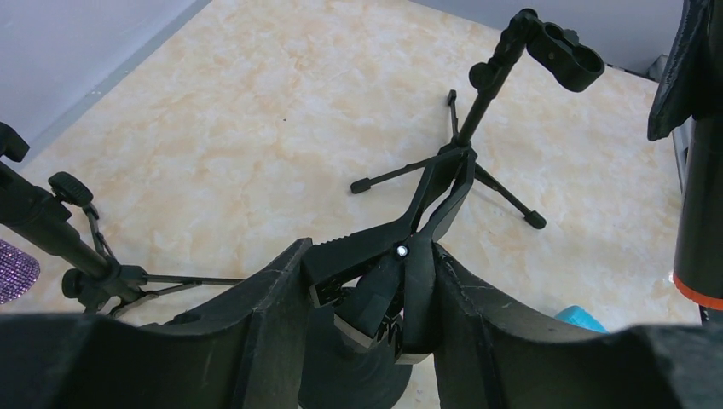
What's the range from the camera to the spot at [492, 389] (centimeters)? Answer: Its depth is about 6.6 centimeters.
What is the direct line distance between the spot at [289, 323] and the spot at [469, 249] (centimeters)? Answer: That's roughly 31.5 centimeters.
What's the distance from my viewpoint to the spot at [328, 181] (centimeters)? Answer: Estimated at 40.8 centimeters.
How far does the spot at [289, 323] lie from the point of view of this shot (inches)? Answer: 3.9 inches or so.
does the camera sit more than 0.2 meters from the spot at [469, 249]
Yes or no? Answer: Yes
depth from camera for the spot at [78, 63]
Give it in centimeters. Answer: 42.7 centimeters from the camera.
